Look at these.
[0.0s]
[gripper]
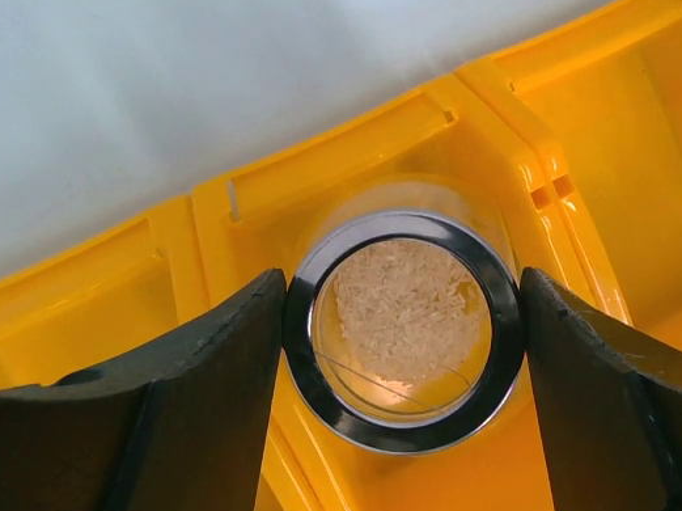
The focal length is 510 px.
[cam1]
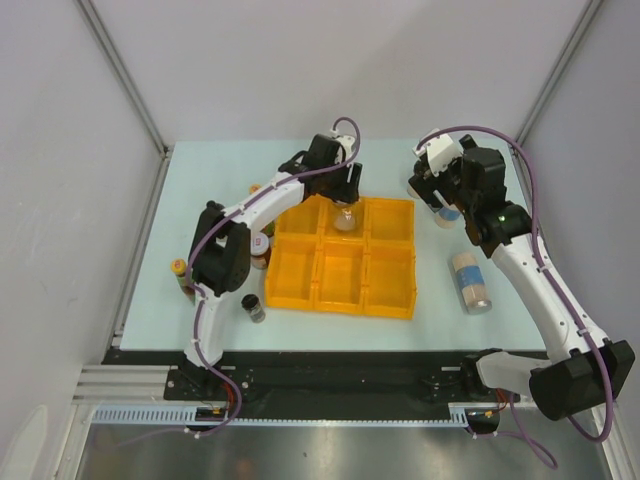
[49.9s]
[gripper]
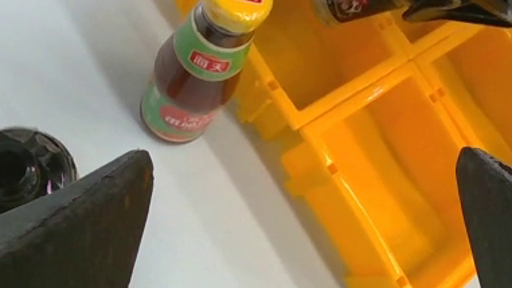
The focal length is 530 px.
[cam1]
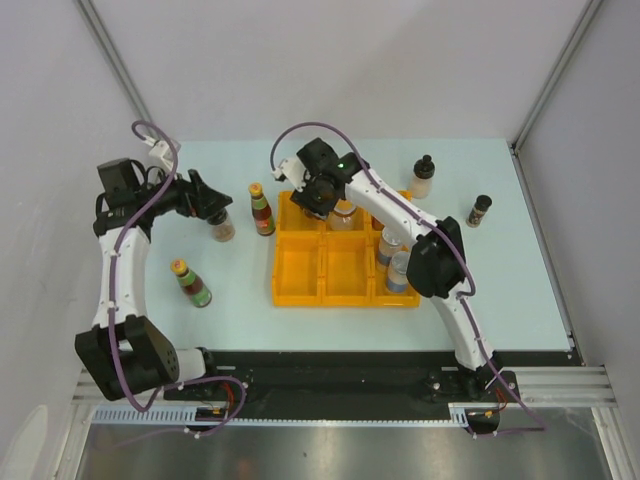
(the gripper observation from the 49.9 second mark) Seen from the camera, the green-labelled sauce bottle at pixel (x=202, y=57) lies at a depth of 0.279 meters.
